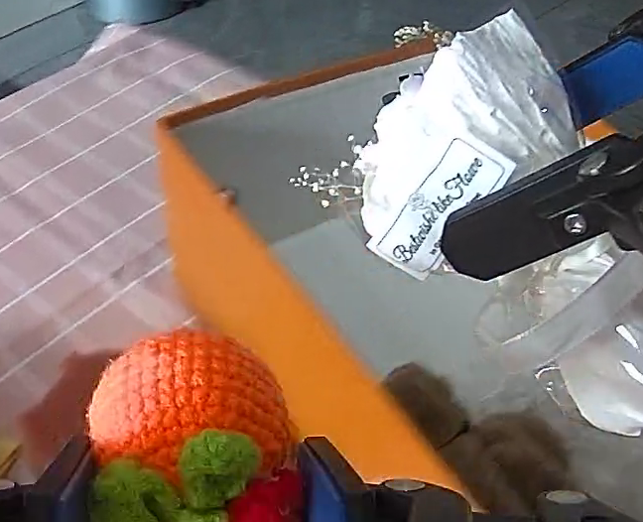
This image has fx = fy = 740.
Find which of pixel [25, 349] and pixel [222, 258] lies farther from the camera. -> Pixel [25, 349].
Work out how far pixel [219, 160] is from pixel [310, 323]. Report lengths in centimetres. -> Around 14.2 centimeters.
Checking: how far is pixel [124, 327] from my camera right now (centimetres)? -> Around 40.7 centimeters.
Looking at this photo, is pixel [138, 31] farther from the camera than pixel [437, 18]? -> No.
Determine whether pixel [219, 160] or pixel [310, 323] is closer to the camera. -> Pixel [310, 323].
